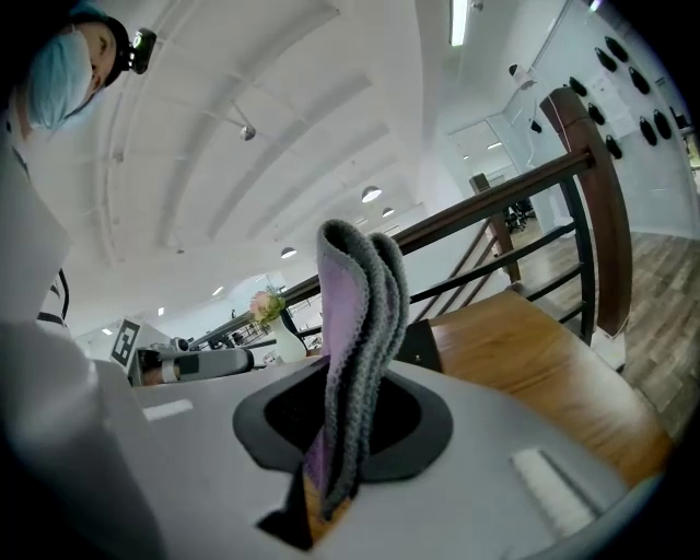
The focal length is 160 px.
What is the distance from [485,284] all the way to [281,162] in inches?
189.48

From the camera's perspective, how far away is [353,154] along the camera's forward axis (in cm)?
404.2

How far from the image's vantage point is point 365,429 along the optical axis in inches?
2.66

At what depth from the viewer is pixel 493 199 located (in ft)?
1.455

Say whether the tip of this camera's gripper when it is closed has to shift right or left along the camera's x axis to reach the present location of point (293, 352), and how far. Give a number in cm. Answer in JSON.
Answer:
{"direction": "left", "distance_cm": 21.9}

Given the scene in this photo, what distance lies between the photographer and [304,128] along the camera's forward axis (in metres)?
2.831

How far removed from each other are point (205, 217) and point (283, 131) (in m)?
3.294

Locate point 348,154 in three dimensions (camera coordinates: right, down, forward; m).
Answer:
(0.021, -3.447, 3.993)

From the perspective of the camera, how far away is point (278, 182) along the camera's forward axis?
407.3 cm

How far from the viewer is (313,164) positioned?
155.31 inches

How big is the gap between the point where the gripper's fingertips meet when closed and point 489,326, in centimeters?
43.8

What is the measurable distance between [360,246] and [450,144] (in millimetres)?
4165

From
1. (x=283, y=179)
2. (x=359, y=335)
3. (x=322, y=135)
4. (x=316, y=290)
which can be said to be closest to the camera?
(x=359, y=335)

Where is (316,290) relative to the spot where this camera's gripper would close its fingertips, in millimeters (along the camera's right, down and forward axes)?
(-137, 3, 653)

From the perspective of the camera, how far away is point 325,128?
3.008 metres

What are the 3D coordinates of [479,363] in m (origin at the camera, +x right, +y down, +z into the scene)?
(0.269, 0.174, 0.264)

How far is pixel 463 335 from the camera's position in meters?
0.374

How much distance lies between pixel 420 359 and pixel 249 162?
467.0cm

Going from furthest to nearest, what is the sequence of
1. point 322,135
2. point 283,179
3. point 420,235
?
point 283,179 > point 322,135 > point 420,235

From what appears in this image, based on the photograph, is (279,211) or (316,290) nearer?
(316,290)

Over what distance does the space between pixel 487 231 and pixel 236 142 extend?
14.953 ft

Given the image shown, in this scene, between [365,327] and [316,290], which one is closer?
[365,327]

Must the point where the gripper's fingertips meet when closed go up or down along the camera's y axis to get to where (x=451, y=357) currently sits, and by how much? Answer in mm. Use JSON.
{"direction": "down", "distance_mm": 133}

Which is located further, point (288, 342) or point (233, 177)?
point (233, 177)

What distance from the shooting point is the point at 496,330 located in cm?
30.9

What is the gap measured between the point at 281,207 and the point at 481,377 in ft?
19.522

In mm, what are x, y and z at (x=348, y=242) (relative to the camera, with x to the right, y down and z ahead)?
(0, -19, 87)
